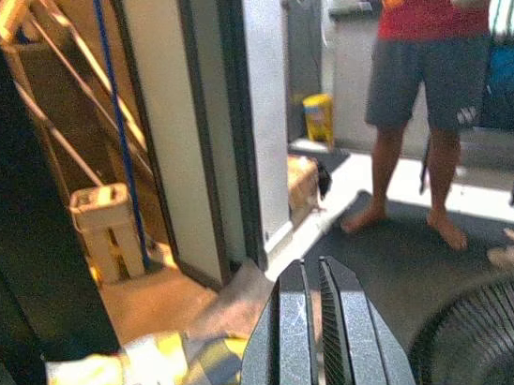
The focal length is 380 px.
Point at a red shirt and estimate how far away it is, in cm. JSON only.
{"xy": [419, 19], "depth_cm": 103.4}
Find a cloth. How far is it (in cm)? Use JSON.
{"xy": [451, 66], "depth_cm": 105.0}
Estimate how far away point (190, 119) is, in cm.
93.1
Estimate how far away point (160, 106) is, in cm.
98.0
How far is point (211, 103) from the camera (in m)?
0.937
